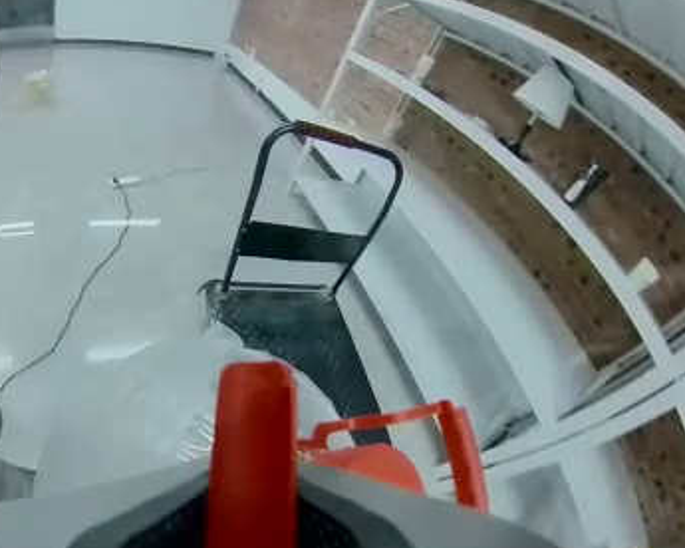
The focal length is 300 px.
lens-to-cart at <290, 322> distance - 115 cm
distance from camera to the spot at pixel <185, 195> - 164 cm
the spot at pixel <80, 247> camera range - 105 cm
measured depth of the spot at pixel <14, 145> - 121 cm
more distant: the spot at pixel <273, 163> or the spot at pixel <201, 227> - The spot at pixel <273, 163>
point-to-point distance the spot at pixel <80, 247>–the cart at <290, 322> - 106 cm
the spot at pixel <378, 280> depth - 167 cm
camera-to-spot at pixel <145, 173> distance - 160 cm
